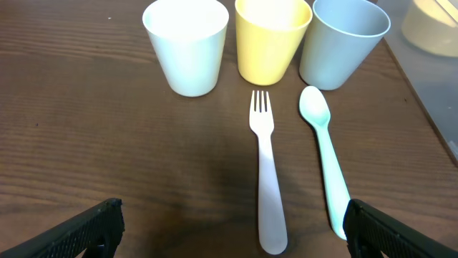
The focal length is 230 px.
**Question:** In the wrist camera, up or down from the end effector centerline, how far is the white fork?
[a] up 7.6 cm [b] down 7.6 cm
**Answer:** b

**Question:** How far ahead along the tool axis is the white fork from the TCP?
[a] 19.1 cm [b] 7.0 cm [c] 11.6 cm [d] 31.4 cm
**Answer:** b

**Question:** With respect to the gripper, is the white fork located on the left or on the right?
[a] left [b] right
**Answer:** b

